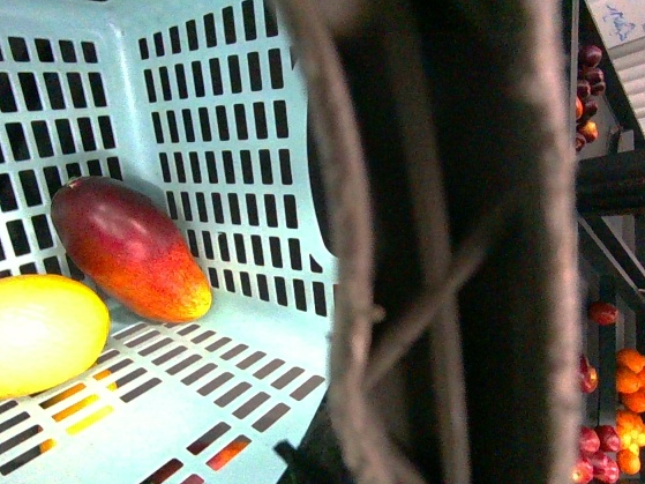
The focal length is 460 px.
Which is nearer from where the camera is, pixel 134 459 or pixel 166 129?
pixel 134 459

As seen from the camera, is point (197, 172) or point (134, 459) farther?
point (197, 172)

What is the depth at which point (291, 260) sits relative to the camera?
0.953 ft

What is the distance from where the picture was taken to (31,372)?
24.2 centimetres

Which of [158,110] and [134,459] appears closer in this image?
[134,459]

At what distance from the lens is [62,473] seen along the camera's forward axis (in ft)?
0.694

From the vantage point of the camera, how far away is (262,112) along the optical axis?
26.7 cm

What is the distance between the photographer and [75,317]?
25.2 cm

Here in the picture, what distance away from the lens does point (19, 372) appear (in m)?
0.238

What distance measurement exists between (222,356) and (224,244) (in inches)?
2.90

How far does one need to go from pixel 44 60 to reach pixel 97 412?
0.206m

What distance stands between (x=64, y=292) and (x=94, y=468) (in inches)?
3.66

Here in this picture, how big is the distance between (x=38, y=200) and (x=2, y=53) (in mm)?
83

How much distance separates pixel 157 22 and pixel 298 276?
176mm

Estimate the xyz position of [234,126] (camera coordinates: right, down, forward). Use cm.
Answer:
(-5.2, -6.9, 27.8)

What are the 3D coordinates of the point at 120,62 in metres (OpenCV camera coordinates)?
(-0.132, -0.117, 0.305)

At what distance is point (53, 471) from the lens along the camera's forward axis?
212 millimetres

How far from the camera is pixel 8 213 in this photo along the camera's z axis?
0.272 m

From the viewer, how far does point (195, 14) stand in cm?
26.7

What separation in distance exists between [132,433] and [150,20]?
238 millimetres

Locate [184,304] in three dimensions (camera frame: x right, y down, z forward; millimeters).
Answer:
(-93, 42, 311)
